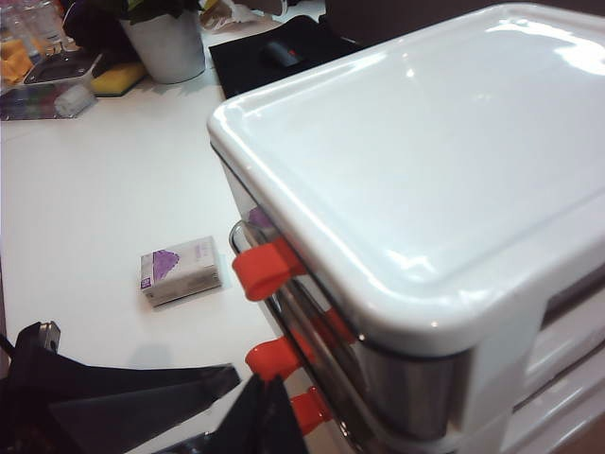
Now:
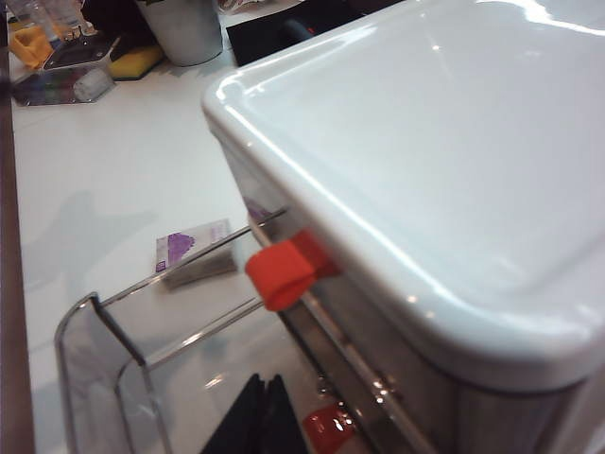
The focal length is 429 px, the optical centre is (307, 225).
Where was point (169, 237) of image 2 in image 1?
[154, 254]
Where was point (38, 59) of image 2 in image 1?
[17, 73]
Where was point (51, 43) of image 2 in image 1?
[31, 58]
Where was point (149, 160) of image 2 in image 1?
[133, 176]
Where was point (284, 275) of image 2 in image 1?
moved
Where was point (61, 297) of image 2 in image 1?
[45, 314]
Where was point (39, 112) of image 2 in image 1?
[18, 126]
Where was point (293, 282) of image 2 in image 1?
moved
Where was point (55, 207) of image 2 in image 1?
[36, 223]
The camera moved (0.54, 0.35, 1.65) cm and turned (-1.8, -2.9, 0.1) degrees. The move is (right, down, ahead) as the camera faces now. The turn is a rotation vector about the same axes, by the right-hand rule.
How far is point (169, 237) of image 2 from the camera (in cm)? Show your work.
In image 1: (154, 254)
Lens distortion: small
With the camera's turn undone = (154, 254) rotated by (1.8, 2.9, -0.1) degrees = (178, 240)
Disparity in x = 178 − 169 = 9 px, too small to triangulate
Depth by eye ≈ 43.9 cm
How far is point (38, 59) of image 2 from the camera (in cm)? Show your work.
In image 1: (17, 73)
Lens distortion: small
With the camera's turn undone = (17, 73) rotated by (1.8, 2.9, -0.1) degrees = (44, 63)
Disparity in x = 44 − 38 = 6 px, too small to triangulate
Depth by eye ≈ 102.7 cm
